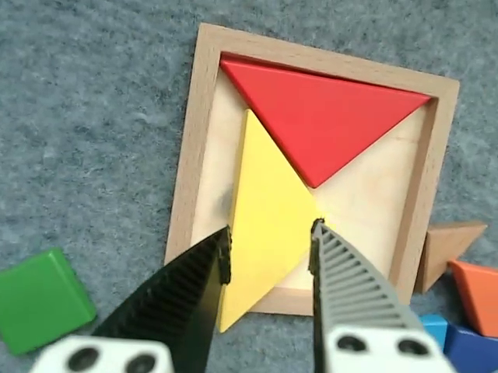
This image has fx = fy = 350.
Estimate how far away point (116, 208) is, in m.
0.16
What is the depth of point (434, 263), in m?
0.17
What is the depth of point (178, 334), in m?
0.08
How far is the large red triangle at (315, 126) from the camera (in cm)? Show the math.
Actual size ≈ 4.7 cm
Edge pixels: (305, 182), (325, 76)
Size in the image = √((325 - 305)² + (182 - 76)²) = 108 px
Distance from the camera = focal length · actual size / size in the image = 350 · 4.7 / 108 = 15.2 cm
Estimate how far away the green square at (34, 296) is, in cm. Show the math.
Actual size ≈ 3.6 cm
Edge pixels: (19, 264), (56, 339)
Size in the image = √((56 - 19)² + (339 - 264)²) = 84 px
Distance from the camera = focal length · actual size / size in the image = 350 · 3.6 / 84 = 15.0 cm
